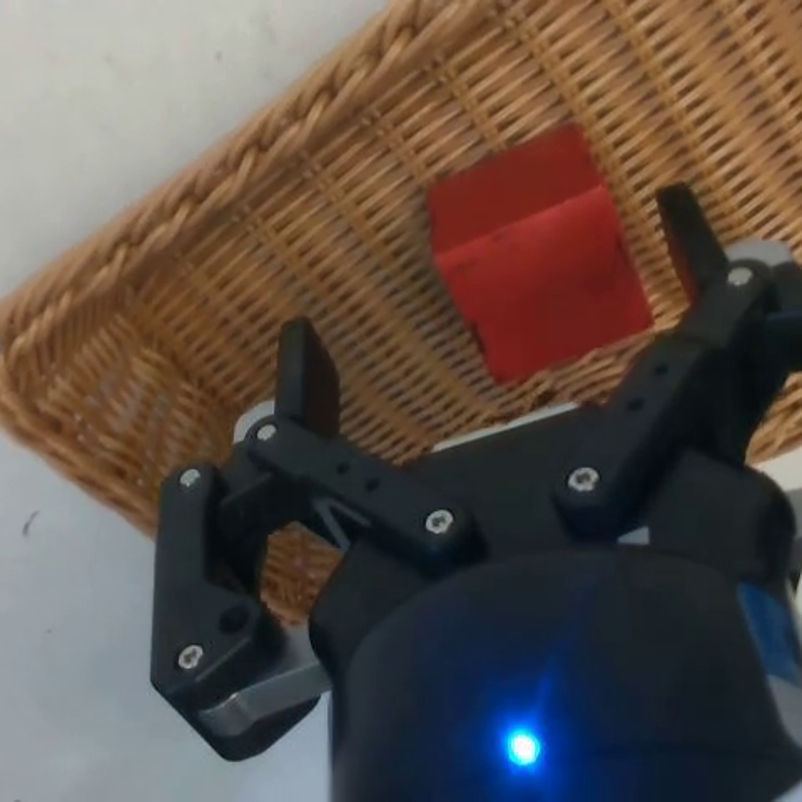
Operator: Of the red cube at (x=540, y=253) and the wicker basket at (x=161, y=351), which lies nearer to the camera?
Robot: red cube
Operator: Can you estimate how wide the red cube at (x=540, y=253) actually is? Report lengths in cm.
Robot: 5.0
